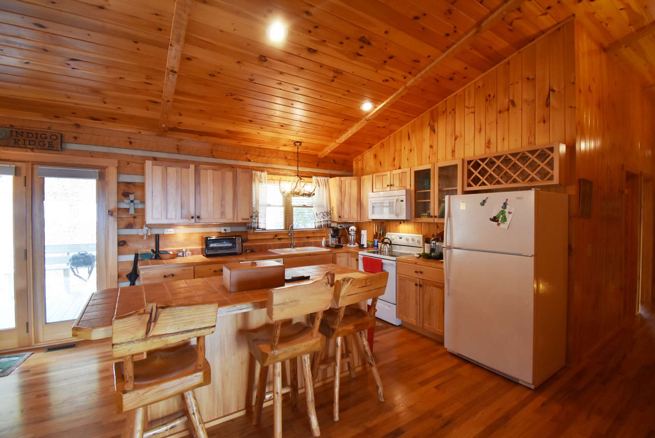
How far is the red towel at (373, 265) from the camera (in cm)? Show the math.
Edge pixels: (362, 264), (382, 264)
Real span ~ 28.3 cm
Apparent span = 382 - 362 = 20 px
Focal length ~ 290 px
Depth = focal length * real span / apparent span = 290 * 28.3 / 20 = 410.4 cm
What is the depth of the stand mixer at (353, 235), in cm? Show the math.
Edge pixels: (354, 225), (352, 247)
Real span ~ 37.7 cm
Apparent span = sqrt((354 - 352)**2 + (247 - 225)**2) = 22 px
Depth = focal length * real span / apparent span = 290 * 37.7 / 22 = 497.0 cm
